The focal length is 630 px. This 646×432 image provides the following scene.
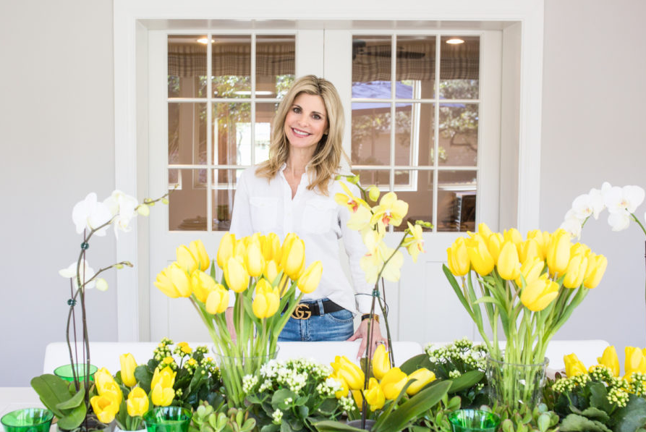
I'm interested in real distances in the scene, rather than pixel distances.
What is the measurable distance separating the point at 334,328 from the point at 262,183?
55cm

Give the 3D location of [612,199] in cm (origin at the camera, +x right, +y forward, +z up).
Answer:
(55, 122, 3)

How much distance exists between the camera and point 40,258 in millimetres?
3166

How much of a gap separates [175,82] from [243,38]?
17.2 inches

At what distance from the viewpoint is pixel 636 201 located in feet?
3.95

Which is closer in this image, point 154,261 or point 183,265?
point 183,265

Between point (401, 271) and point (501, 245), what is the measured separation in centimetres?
241

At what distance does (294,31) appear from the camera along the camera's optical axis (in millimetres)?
3307

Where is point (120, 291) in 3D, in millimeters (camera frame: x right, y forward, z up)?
(-1017, 3147, -378)

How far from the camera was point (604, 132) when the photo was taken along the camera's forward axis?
3.21 m

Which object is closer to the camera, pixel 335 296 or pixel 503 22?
pixel 335 296

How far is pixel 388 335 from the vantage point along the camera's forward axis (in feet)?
3.64

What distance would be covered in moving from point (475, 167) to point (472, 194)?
149 mm

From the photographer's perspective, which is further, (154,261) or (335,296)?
(154,261)

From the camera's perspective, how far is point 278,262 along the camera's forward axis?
1122mm

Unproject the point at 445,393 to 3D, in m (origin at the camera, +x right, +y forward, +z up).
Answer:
(0.20, 1.03, -0.29)

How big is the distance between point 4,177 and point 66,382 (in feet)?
7.62

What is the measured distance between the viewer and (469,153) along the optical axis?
3.49 meters

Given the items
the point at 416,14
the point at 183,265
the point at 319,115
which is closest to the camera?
the point at 183,265

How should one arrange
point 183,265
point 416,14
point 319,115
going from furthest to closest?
point 416,14
point 319,115
point 183,265

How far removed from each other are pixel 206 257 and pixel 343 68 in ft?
7.93

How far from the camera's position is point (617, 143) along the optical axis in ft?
10.6

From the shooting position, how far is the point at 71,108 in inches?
123
